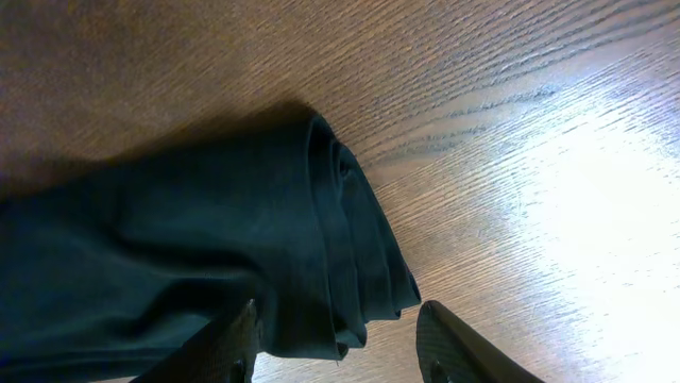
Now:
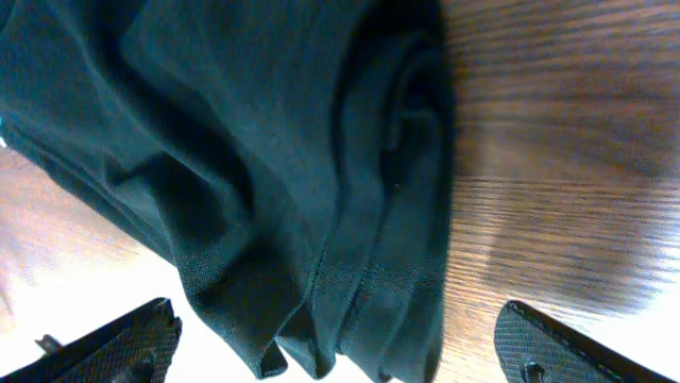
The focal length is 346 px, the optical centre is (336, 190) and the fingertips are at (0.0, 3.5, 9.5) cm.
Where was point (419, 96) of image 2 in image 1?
[344, 167]
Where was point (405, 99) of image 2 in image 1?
[341, 172]
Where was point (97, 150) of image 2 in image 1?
[96, 322]
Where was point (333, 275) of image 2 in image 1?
[340, 279]
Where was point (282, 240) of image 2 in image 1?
[297, 282]
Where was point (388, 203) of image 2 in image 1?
[350, 223]
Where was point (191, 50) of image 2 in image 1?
[190, 206]
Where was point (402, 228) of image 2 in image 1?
[362, 230]
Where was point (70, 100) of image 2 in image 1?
[74, 291]
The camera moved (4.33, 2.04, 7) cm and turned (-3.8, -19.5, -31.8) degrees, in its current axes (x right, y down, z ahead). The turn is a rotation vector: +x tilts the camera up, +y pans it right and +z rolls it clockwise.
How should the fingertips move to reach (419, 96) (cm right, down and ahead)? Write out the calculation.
In image 1: (344, 167)
Lens distortion: small
Without the rotation = (344, 167) rotated by (3.8, 19.5, 31.8) degrees = (481, 184)
Parallax in y = 184 - 96 = 88 px
Pixels from centre = 184 - 190 = -6 px
Depth = (focal length * move down - pixels from centre * move ahead) / parallax = (346 * 2.04 - (-6) * 7) / 88 = (705.84 - (-42)) / 88 = 747.84 / 88 = 8.5 cm
Right of the camera = (x - centre x) * depth / focal length = (419 - 336) * 8.5 / 346 = 2.0 cm
Down from the camera = (y - centre y) * depth / focal length = (96 - 190) * 8.5 / 346 = -2.3 cm
From the fingertips = (right, down, depth) - fingertips = (2.0, -2.3, 8.5) - (0.0, 3.5, 9.5) = (2.0, -5.8, -1.0) cm
If I closed now, would that point be between the fingertips? no
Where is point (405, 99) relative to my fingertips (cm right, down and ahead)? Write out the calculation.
In image 1: (341, 172)
Lens distortion: small
Without the rotation = (341, 172) rotated by (3.8, 19.5, 31.8) degrees = (474, 187)
Parallax in y = 187 - 99 = 88 px
Pixels from centre = 187 - 190 = -3 px
Depth = (focal length * move down - pixels from centre * move ahead) / parallax = (346 * 2.04 - (-3) * 7) / 88 = (705.84 - (-21)) / 88 = 726.84 / 88 = 8.3 cm
Right of the camera = (x - centre x) * depth / focal length = (405 - 336) * 8.3 / 346 = 1.7 cm
Down from the camera = (y - centre y) * depth / focal length = (99 - 190) * 8.3 / 346 = -2.2 cm
From the fingertips = (right, down, depth) - fingertips = (1.7, -2.2, 8.3) - (0.0, 3.5, 9.5) = (1.7, -5.7, -1.2) cm
If I closed now, would that point be between the fingertips? no
